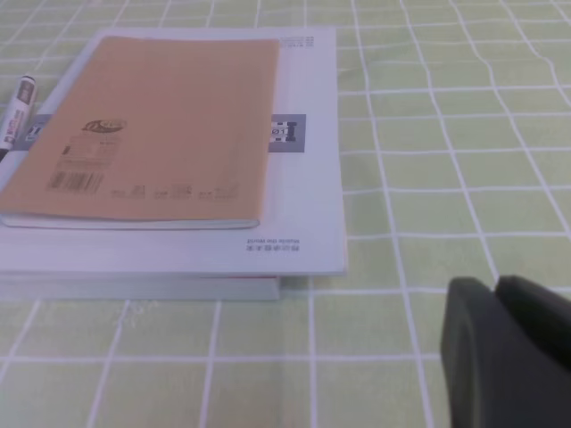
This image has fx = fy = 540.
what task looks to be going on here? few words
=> Possibly handling or stacking notebooks
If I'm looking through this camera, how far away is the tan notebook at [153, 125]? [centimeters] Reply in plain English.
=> 34.3 cm or so.
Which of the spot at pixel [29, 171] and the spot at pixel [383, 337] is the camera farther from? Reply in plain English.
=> It's the spot at pixel [29, 171].
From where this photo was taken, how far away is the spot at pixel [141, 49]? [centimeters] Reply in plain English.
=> It's roughly 42.0 cm from the lens.
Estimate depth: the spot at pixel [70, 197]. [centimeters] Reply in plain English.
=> 29.4 cm from the camera.
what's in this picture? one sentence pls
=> A tan notebook lies on top of a larger white book or box on a pale greenish surface with a white grid pattern, with part of a dark gripper at the lower right.
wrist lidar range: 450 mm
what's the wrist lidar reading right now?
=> The wrist lidar reads 450 mm.
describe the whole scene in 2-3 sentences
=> A tan notebook with dark printing on its cover sits on a larger white, flat book or box, which rests on something else pale. A white and black pen-like object is partly visible at the left edge. The surface is pale green with a white grid, and a blurry dark gripper part shows at the bottom right.
